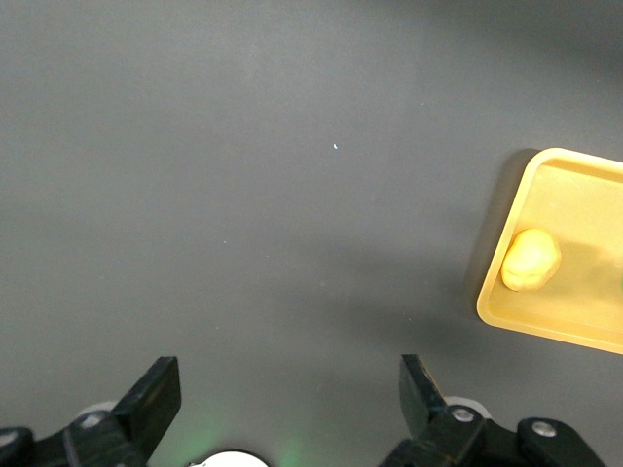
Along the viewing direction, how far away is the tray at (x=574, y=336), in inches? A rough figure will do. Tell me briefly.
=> Roughly 22 inches.
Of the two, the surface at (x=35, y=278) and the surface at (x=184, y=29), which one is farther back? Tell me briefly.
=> The surface at (x=35, y=278), I'd say.
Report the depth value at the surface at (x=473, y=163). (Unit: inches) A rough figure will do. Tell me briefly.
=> About 21 inches.
